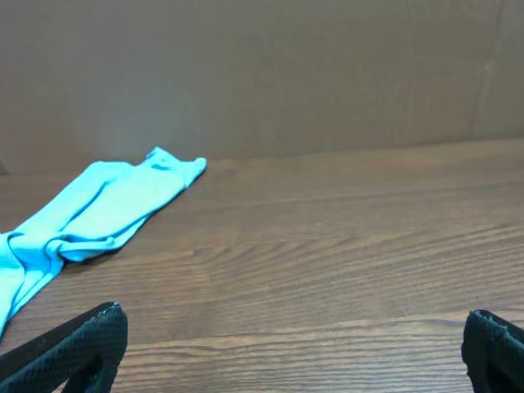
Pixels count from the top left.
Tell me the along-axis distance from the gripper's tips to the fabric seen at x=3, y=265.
The fabric seen at x=3, y=265 is 8 inches ahead.

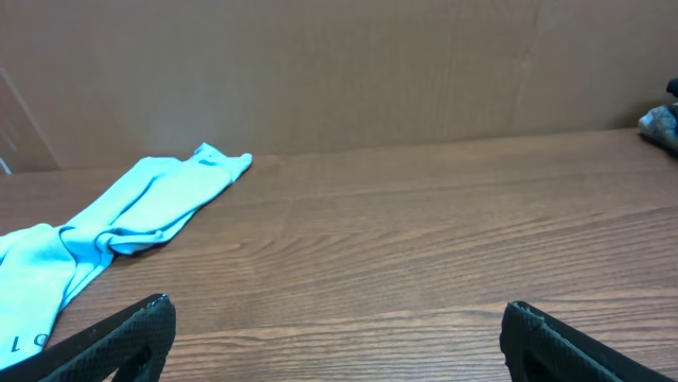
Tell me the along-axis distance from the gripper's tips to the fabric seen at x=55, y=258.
The fabric seen at x=55, y=258 is 8 inches ahead.

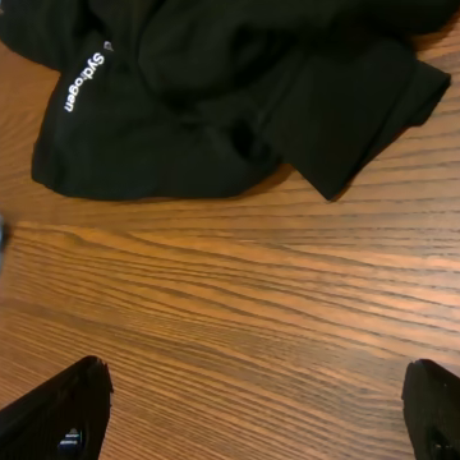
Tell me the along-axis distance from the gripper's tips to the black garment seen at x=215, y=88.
The black garment seen at x=215, y=88 is 7 inches ahead.

